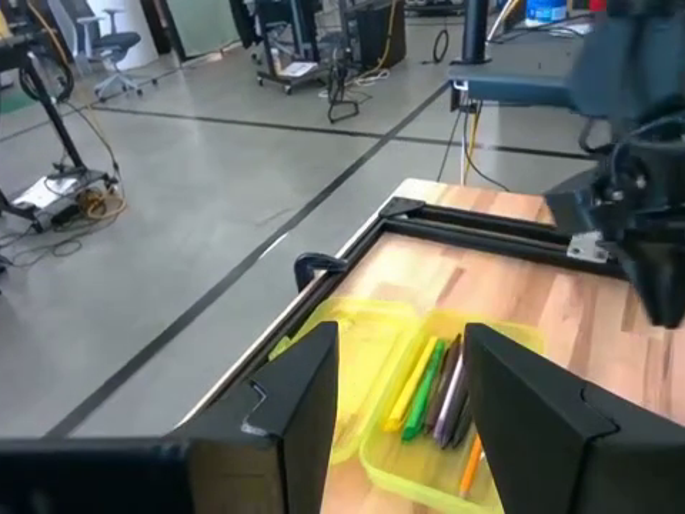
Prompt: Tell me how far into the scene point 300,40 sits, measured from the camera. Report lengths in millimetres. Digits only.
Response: 4252

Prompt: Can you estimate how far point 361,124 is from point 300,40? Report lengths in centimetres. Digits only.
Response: 136.7

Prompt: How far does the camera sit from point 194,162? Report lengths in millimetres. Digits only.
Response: 3331

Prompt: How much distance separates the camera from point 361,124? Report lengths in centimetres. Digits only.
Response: 347.4

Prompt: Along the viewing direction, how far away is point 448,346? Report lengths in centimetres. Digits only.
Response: 53.4

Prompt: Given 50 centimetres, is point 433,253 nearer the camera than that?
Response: No.

